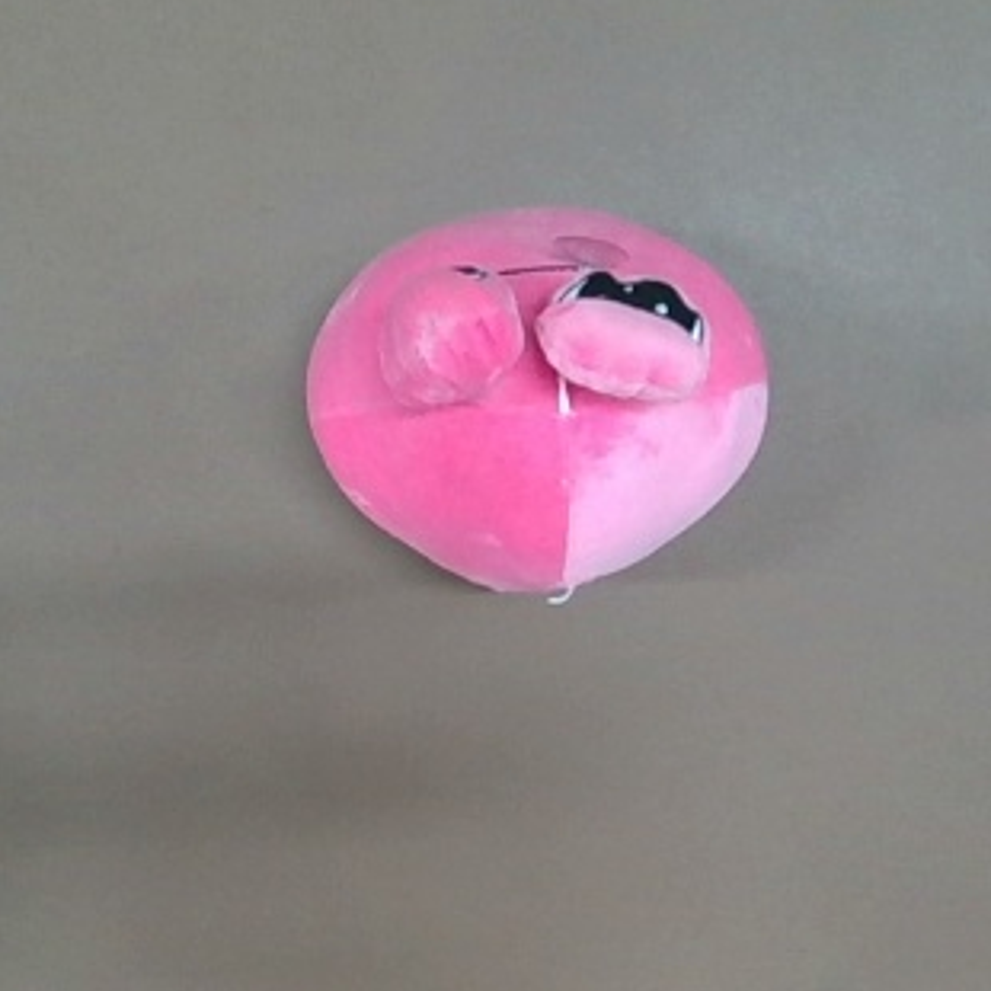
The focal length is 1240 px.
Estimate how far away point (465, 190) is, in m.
0.560
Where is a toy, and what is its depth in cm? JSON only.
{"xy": [538, 385], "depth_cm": 42.7}
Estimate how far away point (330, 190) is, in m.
0.562
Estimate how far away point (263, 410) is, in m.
0.583
